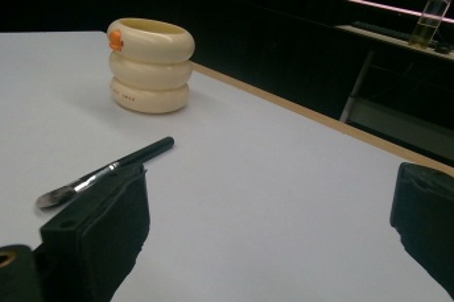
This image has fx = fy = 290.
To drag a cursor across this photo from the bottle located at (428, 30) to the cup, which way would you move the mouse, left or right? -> Left
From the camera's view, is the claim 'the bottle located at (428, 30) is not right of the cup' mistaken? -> Yes
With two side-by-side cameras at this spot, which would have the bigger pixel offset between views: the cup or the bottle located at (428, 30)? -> The cup
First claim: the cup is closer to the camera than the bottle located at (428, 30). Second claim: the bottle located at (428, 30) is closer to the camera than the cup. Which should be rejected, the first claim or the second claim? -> The second claim
